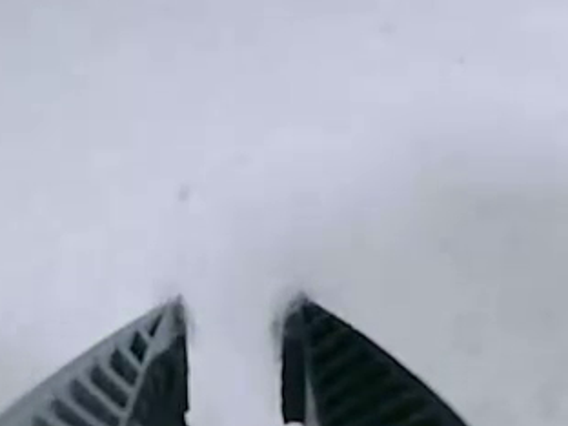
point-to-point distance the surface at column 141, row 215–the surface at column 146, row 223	3 mm
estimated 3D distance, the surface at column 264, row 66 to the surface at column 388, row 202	69 mm
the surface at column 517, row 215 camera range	263 mm
